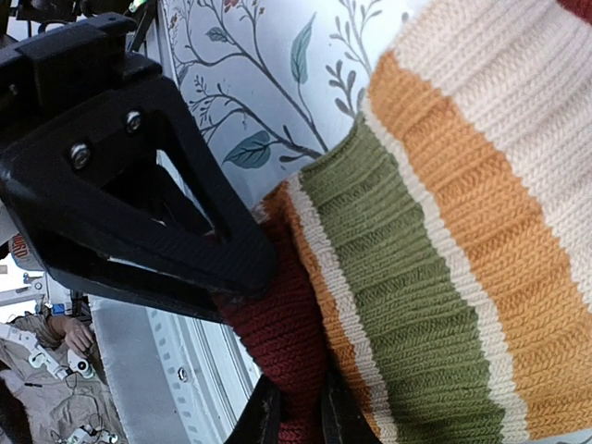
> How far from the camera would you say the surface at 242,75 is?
130 millimetres
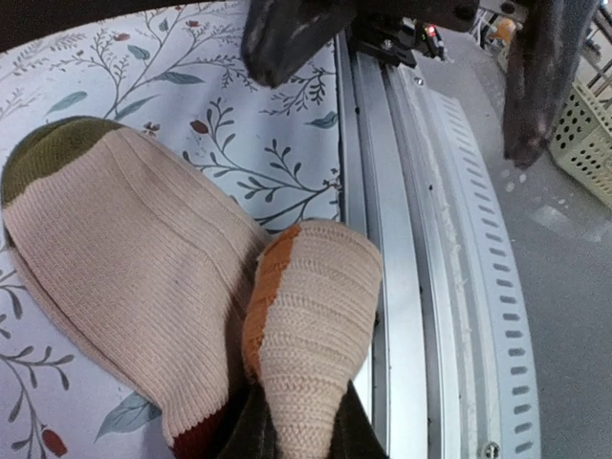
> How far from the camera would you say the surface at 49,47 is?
150 millimetres
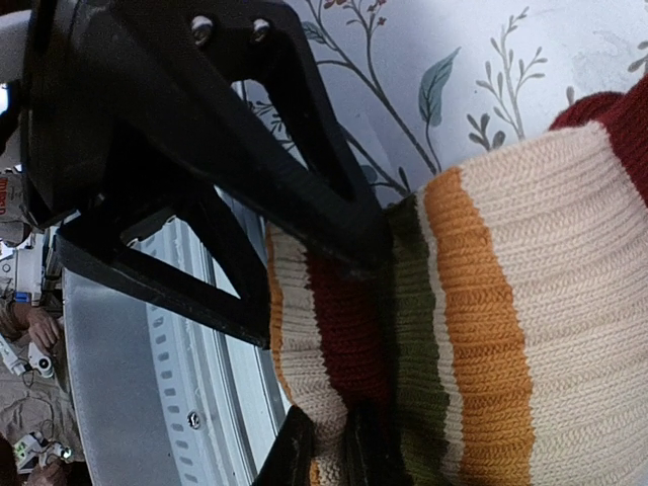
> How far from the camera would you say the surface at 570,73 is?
71 millimetres
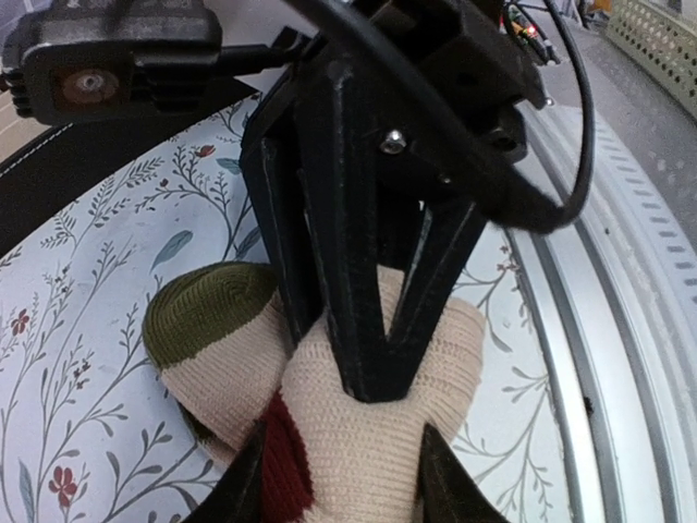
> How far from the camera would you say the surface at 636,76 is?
300 millimetres
